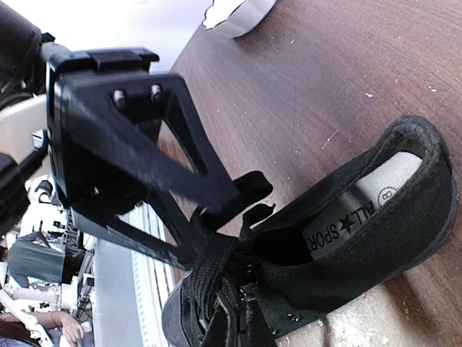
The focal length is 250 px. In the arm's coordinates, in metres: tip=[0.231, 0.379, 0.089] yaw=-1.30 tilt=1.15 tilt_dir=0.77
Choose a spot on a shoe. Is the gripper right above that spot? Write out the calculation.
Shoe: pixel (380, 213)
Going straight down, the gripper lands at: (272, 301)
Gap right in the picture ≈ 0.060 m
Gap up in the picture ≈ 0.024 m
Picture right, in the arm's axes = (cos(yaw), sin(yaw)) = (cos(-1.30), sin(-1.30)) = (0.267, -0.964)
Picture up, in the arm's axes = (-sin(yaw), cos(yaw)) = (0.964, 0.267)
Move = gap right × picture right + gap up × picture up = 0.060 × (0.267, -0.964) + 0.024 × (0.964, 0.267) = (0.039, -0.051) m
Goal = tip + move = (0.231, 0.379) + (0.039, -0.051) = (0.270, 0.328) m
Length of the move = √(0.039² + (-0.051)²) = 0.064 m
Lined up (within 0.02 m)? 0.064 ≥ 0.02, so no
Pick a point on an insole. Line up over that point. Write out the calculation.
Insole: pixel (337, 223)
Going straight down, the gripper lands at: (272, 301)
Gap right in the picture ≈ 0.023 m
Gap up in the picture ≈ 0.039 m
Picture right, in the arm's axes = (cos(yaw), sin(yaw)) = (cos(-1.30), sin(-1.30)) = (0.267, -0.964)
Picture up, in the arm's axes = (-sin(yaw), cos(yaw)) = (0.964, 0.267)
Move = gap right × picture right + gap up × picture up = 0.023 × (0.267, -0.964) + 0.039 × (0.964, 0.267) = (0.044, -0.012) m
Goal = tip + move = (0.231, 0.379) + (0.044, -0.012) = (0.275, 0.367) m
Length of the move = √(0.044² + (-0.012)²) = 0.046 m
Lined up already (within 0.02 m)? 0.046 ≥ 0.02, so no
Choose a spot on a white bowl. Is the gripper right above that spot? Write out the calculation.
White bowl: pixel (229, 18)
Going straight down, the gripper lands at: (272, 301)
Gap right in the picture ≈ -0.028 m
Gap up in the picture ≈ 0.310 m
Picture right, in the arm's axes = (cos(yaw), sin(yaw)) = (cos(-1.30), sin(-1.30)) = (0.267, -0.964)
Picture up, in the arm's axes = (-sin(yaw), cos(yaw)) = (0.964, 0.267)
Move = gap right × picture right + gap up × picture up = -0.028 × (0.267, -0.964) + 0.310 × (0.964, 0.267) = (0.291, 0.110) m
Goal = tip + move = (0.231, 0.379) + (0.291, 0.110) = (0.522, 0.489) m
Length of the move = √(0.291² + 0.110²) = 0.311 m
Lined up (within 0.02 m)? 0.311 ≥ 0.02, so no
